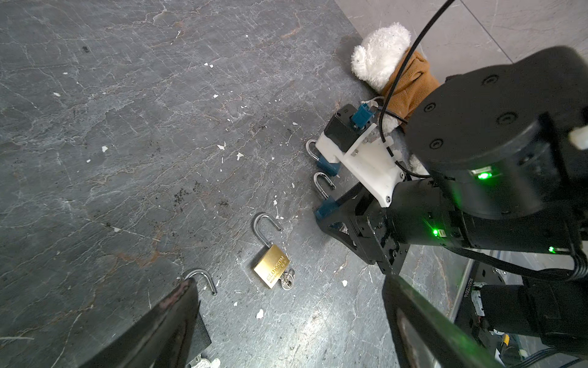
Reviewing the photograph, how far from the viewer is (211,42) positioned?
32.1 centimetres

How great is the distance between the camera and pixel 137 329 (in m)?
0.064

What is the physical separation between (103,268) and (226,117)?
19.4 centimetres

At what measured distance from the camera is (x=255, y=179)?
10.37 inches

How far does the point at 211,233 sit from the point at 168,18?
0.301 meters

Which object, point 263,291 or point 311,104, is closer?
point 263,291

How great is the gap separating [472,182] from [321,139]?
12.3 centimetres

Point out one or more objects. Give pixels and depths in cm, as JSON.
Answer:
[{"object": "steel shackle", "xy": [204, 282], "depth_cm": 19.8}, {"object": "brass padlock", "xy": [271, 266], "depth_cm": 22.1}]

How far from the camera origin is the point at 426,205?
17.0 cm

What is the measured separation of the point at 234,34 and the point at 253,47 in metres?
0.035

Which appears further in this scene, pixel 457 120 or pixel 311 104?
pixel 311 104

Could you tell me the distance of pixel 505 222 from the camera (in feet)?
0.435

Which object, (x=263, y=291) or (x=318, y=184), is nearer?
(x=263, y=291)

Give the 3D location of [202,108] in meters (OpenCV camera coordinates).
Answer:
(-0.119, -0.081, 0.270)

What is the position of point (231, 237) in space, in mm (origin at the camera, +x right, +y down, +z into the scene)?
(-67, 64, 224)

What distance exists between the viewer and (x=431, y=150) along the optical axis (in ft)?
0.365

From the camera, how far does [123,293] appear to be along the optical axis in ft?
0.560

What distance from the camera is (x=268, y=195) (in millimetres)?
263
